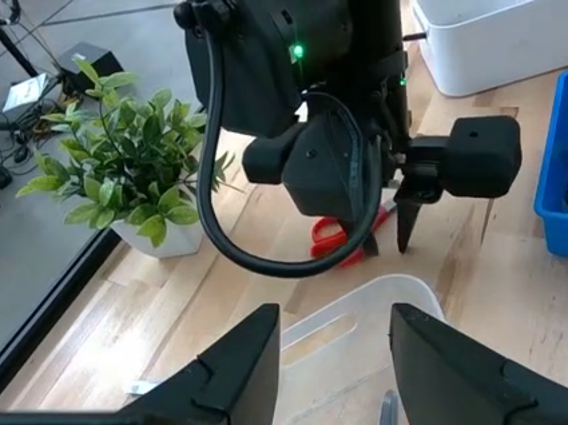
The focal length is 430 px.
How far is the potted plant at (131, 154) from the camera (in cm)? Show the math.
Actual size ~ 12.2 cm
Edge pixels: (103, 228), (156, 92)
Size in the image = sqrt((156 - 103)**2 + (228 - 92)**2) = 146 px
Depth = focal length * actual size / size in the image = 430 * 12.2 / 146 = 35.9 cm
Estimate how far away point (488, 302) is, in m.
0.302
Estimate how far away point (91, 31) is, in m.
3.849
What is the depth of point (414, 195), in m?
0.289
